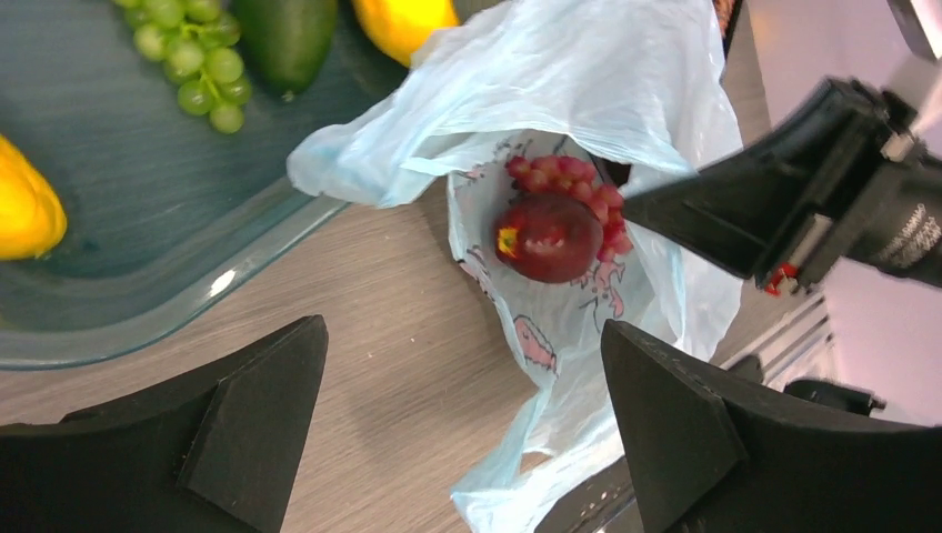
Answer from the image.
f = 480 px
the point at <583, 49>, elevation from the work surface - 14cm
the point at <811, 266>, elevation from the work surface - 22cm
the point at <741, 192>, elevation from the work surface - 20cm
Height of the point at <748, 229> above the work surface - 19cm
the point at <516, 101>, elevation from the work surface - 14cm
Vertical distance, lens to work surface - 33cm
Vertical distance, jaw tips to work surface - 20cm
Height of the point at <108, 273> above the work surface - 0cm
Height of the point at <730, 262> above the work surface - 18cm
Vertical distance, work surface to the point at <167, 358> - 0cm
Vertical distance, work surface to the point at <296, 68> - 4cm
